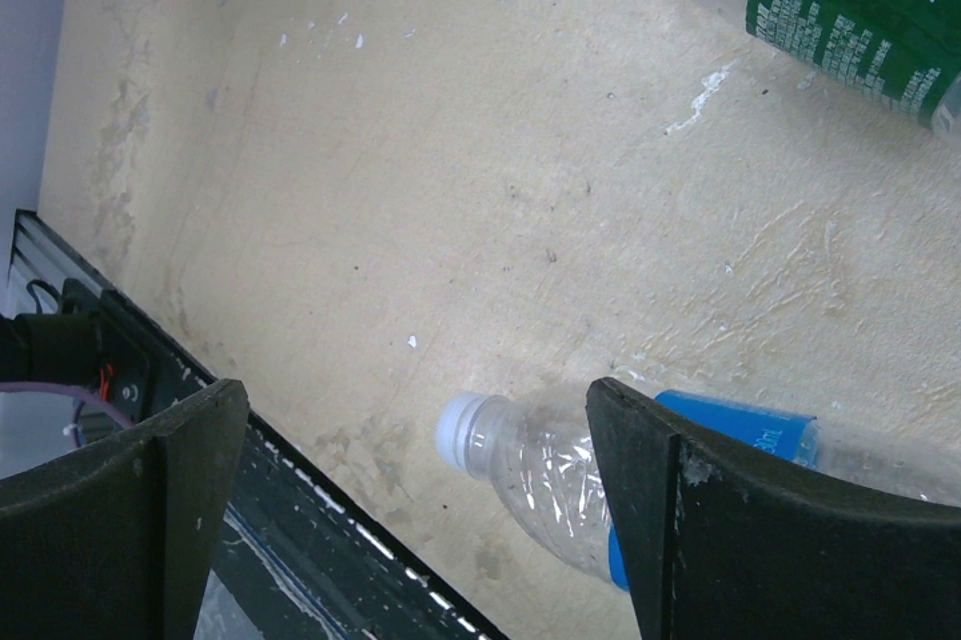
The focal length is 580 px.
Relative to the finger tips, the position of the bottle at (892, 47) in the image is higher.
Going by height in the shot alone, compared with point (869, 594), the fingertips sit higher.
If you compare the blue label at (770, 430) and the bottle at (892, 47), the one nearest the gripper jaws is the blue label.
